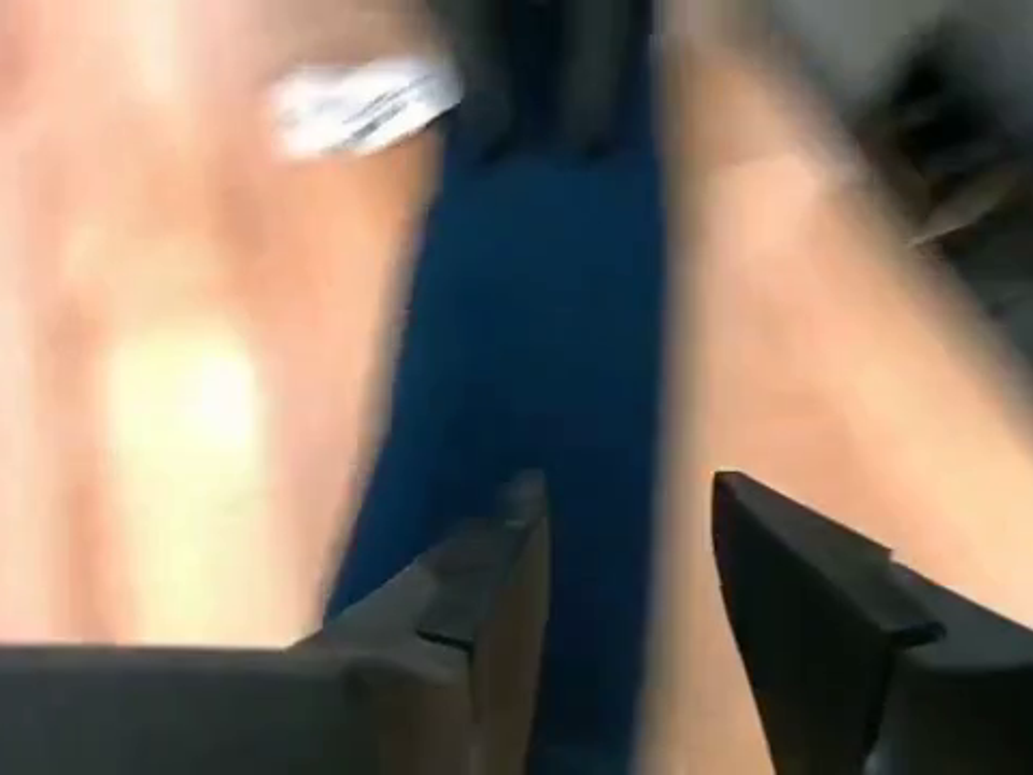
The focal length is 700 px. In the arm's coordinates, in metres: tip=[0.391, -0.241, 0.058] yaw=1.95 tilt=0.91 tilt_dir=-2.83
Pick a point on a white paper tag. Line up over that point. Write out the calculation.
White paper tag: pixel (351, 108)
Spot straight below the gripper: (592, 618)
Gap right in the image: about -0.082 m
Gap up in the image: about 0.168 m
Image right, in the arm's axes = (cos(yaw), sin(yaw)) = (cos(1.95), sin(1.95)) = (-0.370, 0.929)
Image up, in the arm's axes = (-sin(yaw), cos(yaw)) = (-0.929, -0.370)
Move = gap right * image right + gap up * image up = -0.082 * (-0.370, 0.929) + 0.168 * (-0.929, -0.370) = (-0.126, -0.138) m
Target = tip + move = (0.391, -0.241) + (-0.126, -0.138) = (0.265, -0.379) m
Length of the move = sqrt((-0.126)^2 + (-0.138)^2) = 0.187 m
Lined up before the move (within 0.02 m)? 0.187 >= 0.02, so no
